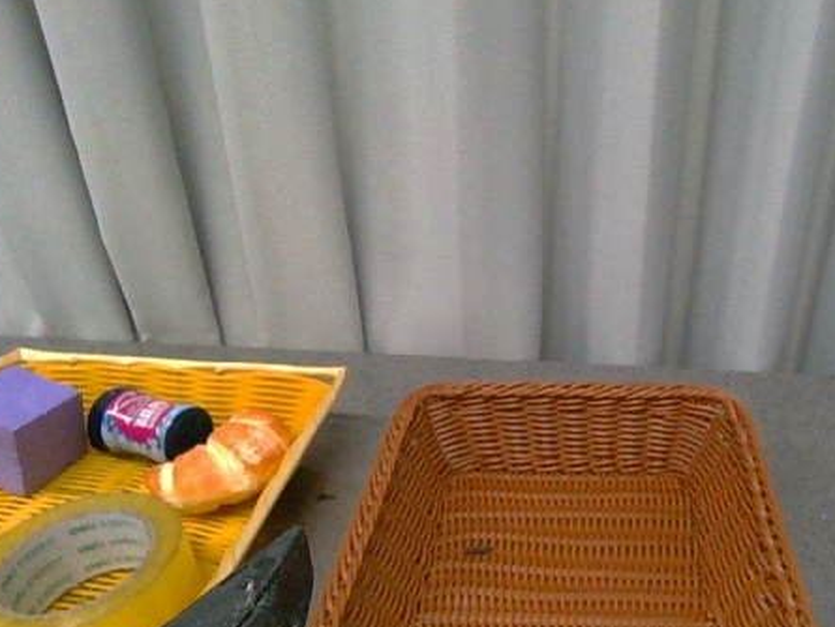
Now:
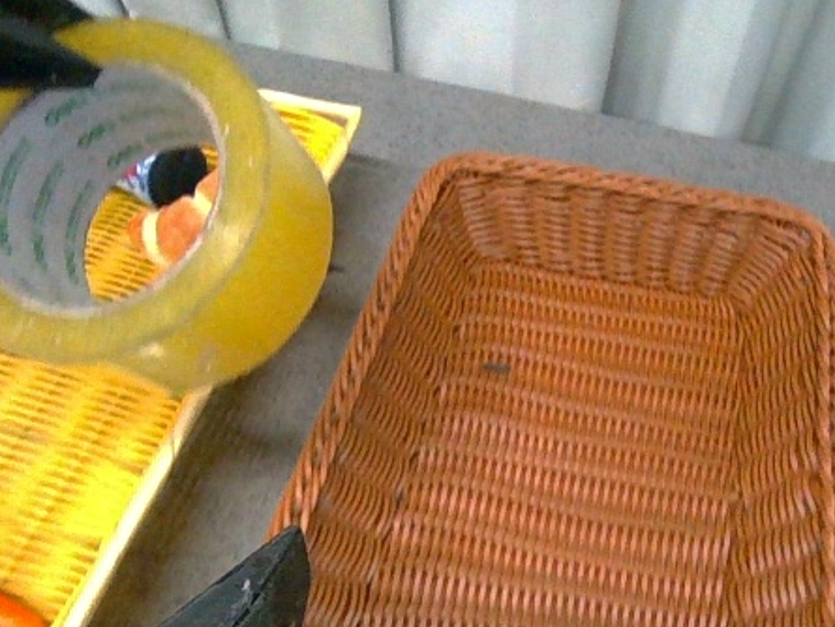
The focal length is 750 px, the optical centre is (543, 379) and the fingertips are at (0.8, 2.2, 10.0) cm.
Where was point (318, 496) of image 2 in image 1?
out of view
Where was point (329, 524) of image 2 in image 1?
out of view
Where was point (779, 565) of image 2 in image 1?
out of view
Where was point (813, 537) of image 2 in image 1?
[780, 624]
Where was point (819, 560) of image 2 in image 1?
out of view
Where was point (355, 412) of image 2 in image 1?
[359, 581]
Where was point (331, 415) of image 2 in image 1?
[338, 582]
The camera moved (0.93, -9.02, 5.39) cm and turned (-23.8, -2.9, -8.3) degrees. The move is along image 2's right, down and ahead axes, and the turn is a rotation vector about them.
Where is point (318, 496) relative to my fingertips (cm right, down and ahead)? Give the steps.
In image 1: out of view, so can't triangulate
Depth ≈ 31.5 cm
Right of the camera = (x − centre x) × depth / focal length = (318 − 543) × 31.5 / 750 = -9.4 cm
Down from the camera = (y − centre y) × depth / focal length = (496 − 379) × 31.5 / 750 = 4.9 cm
From the fingertips = (right, down, depth) − fingertips = (-9.4, 4.9, 31.5) − (0.8, 2.2, 10.0) = (-10.2, 2.7, 21.5) cm
Would the fingertips close on that exact spot? no
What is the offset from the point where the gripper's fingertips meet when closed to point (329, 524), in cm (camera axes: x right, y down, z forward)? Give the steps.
In image 1: out of view, so can't triangulate
Depth ≈ 32.8 cm
Right of the camera = (x − centre x) × depth / focal length = (329 − 543) × 32.8 / 750 = -9.4 cm
Down from the camera = (y − centre y) × depth / focal length = (524 − 379) × 32.8 / 750 = 6.3 cm
From the fingertips = (right, down, depth) − fingertips = (-9.4, 6.3, 32.8) − (0.8, 2.2, 10.0) = (-10.2, 4.1, 22.8) cm
Would the fingertips close on that exact spot? no
